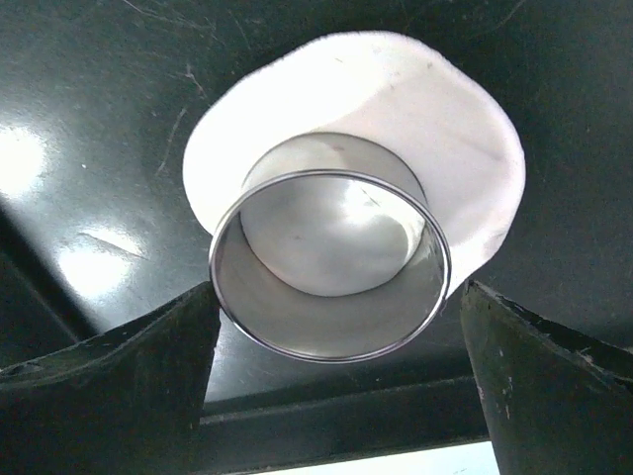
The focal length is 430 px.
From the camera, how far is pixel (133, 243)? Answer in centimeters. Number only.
16.6
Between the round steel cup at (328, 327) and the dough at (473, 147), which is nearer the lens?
dough
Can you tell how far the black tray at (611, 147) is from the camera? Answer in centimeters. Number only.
13.4
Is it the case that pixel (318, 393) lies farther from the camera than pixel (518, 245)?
yes
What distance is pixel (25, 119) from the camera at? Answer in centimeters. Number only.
14.1
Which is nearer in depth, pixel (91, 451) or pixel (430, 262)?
pixel (91, 451)
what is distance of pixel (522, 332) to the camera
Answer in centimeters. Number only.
9.6
